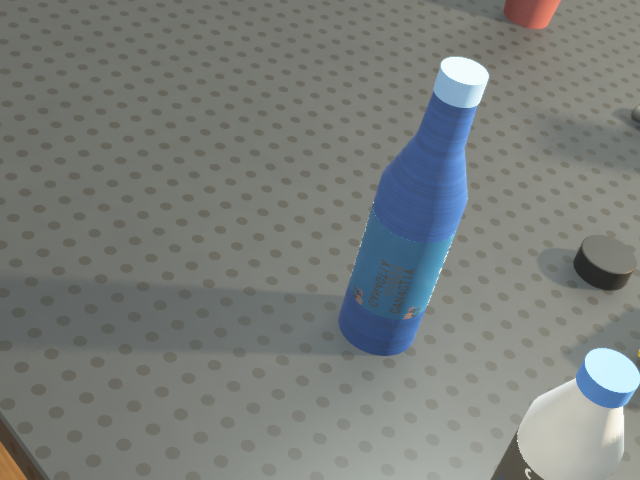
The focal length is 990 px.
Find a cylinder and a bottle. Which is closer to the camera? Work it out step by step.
Cylinder: at (604, 262), depth ≈ 83.2 cm
Bottle: at (413, 218), depth ≈ 64.5 cm
Comparison: 64.5 < 83.2
Closer to the camera: bottle
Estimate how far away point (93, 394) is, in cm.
65.6
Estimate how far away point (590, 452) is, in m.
0.529
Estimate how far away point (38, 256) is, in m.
0.739
